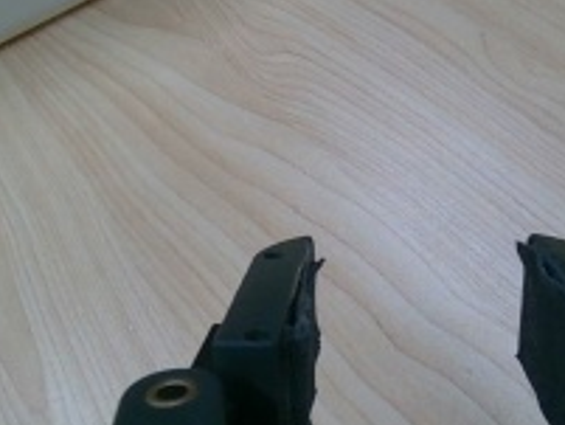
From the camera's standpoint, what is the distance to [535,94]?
0.807 ft

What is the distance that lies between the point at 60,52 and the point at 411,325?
238mm

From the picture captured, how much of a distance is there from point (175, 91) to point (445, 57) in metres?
0.126

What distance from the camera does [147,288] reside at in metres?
0.237

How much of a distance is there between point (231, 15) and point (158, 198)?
0.115 m

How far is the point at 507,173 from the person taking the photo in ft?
0.746

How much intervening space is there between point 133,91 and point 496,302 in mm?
198

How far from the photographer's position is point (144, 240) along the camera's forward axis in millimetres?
250

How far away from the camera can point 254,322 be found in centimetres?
7.8

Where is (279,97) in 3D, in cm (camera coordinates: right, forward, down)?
(0.0, 28.0, -5.2)

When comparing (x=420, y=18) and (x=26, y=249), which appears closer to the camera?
(x=26, y=249)

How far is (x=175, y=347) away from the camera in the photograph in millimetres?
219

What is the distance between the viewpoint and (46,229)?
0.266m

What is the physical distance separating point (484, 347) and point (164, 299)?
116 millimetres

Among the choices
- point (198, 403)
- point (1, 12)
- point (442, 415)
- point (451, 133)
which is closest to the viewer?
point (198, 403)

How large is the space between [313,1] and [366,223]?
0.141 metres

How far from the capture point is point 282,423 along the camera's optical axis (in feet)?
0.241

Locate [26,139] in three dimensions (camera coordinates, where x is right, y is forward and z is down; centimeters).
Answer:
(-11.6, 30.2, -3.3)

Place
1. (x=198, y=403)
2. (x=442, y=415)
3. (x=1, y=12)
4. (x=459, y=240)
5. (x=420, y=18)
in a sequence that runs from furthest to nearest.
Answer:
(x=1, y=12) > (x=420, y=18) > (x=459, y=240) > (x=442, y=415) > (x=198, y=403)

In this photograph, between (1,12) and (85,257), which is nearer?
(85,257)

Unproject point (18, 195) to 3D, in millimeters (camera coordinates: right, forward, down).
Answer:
(-112, 281, -7)

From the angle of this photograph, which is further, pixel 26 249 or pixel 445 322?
pixel 26 249

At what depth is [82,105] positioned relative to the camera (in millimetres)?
307
